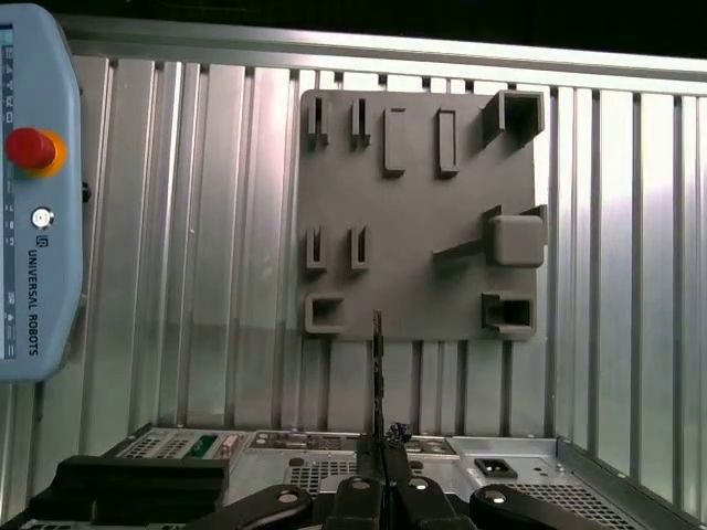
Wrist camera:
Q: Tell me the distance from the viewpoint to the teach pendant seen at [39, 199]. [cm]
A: Roughly 32.8 cm
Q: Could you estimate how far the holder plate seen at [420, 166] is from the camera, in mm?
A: Roughly 381 mm
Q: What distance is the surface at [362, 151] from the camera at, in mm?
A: Roughly 379 mm
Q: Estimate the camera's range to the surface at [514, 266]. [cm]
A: Roughly 24.1 cm
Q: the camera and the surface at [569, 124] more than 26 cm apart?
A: Yes
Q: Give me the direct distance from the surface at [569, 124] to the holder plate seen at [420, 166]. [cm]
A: Roughly 14.7 cm
